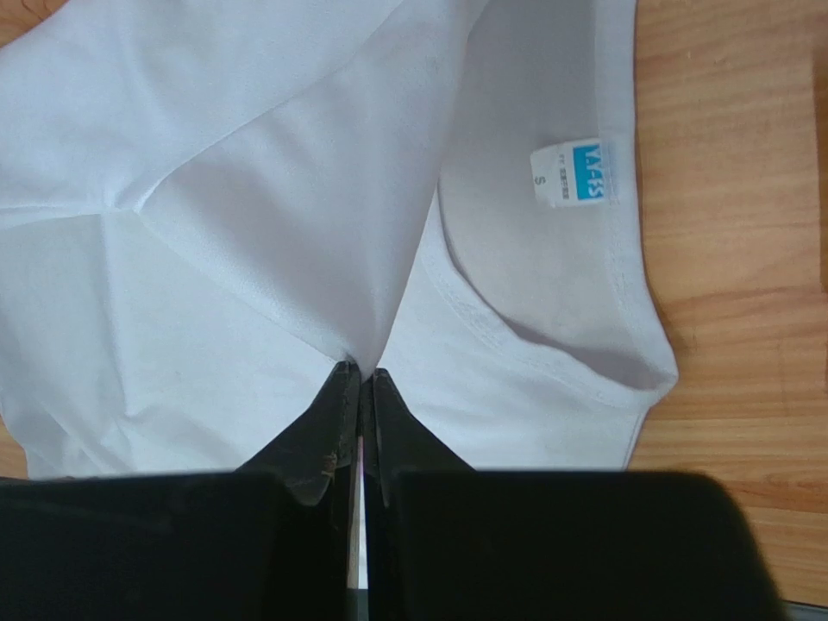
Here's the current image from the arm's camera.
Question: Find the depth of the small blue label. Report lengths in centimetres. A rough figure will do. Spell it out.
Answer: twenty-two centimetres

